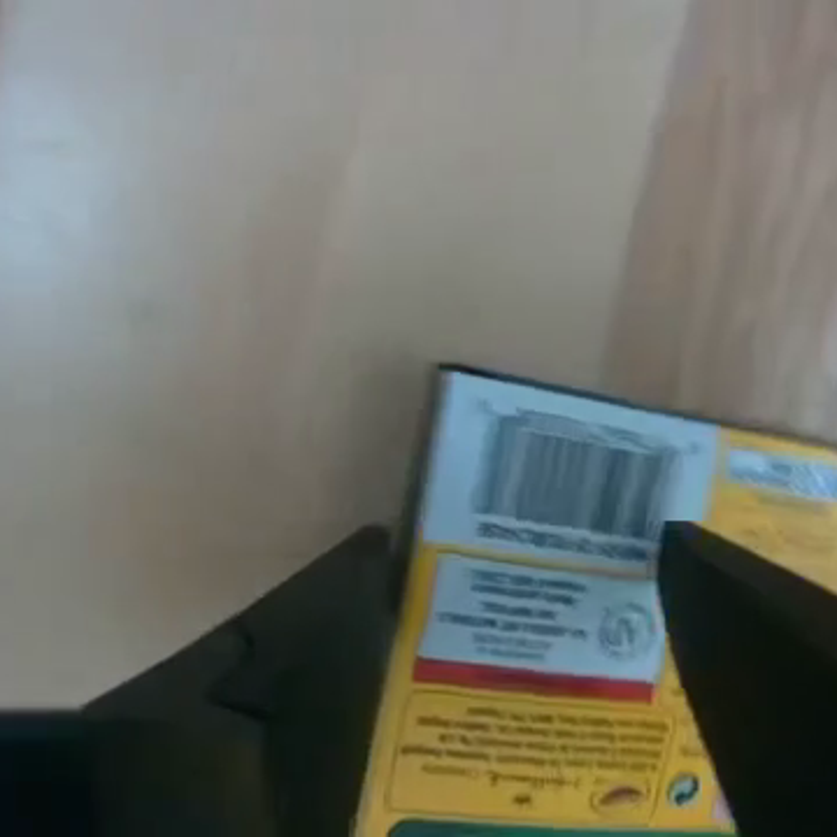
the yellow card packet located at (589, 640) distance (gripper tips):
14 mm.
